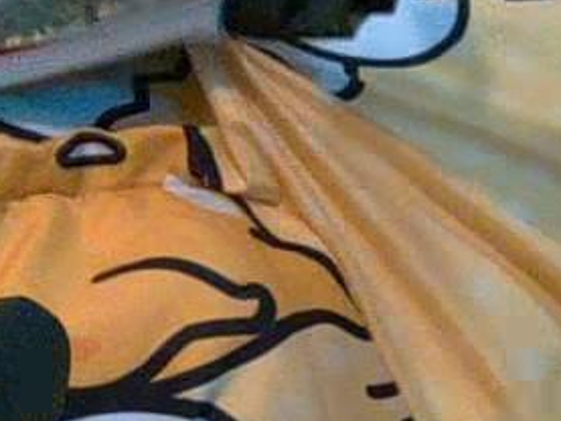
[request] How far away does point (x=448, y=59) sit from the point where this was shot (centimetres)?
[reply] Roughly 35.9 centimetres from the viewpoint.
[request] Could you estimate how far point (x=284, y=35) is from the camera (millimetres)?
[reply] The depth is 306 millimetres.
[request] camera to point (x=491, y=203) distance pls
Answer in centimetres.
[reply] 32.1 centimetres or so.
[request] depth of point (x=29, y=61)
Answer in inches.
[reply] Its depth is about 11.1 inches.
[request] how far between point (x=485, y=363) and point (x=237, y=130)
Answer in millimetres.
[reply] About 124 millimetres.
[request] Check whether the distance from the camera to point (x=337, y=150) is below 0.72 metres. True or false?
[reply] True.
